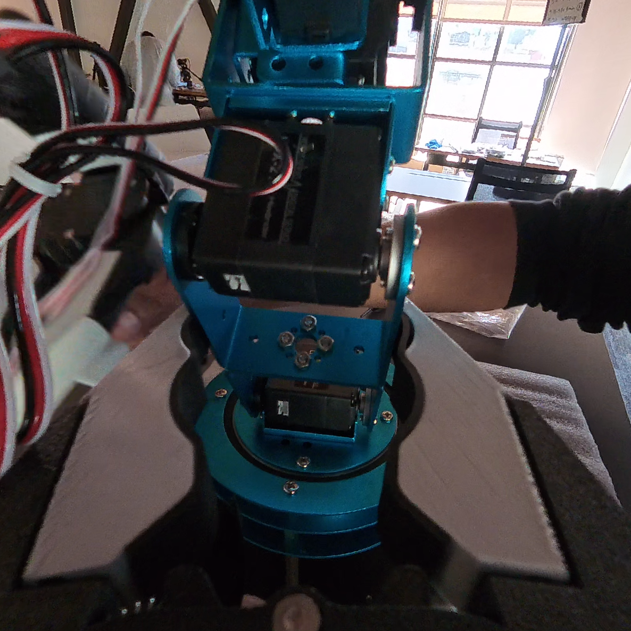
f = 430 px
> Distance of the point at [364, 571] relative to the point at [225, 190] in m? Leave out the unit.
0.204
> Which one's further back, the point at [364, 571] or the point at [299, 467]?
point at [364, 571]
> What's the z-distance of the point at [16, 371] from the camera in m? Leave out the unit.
0.100
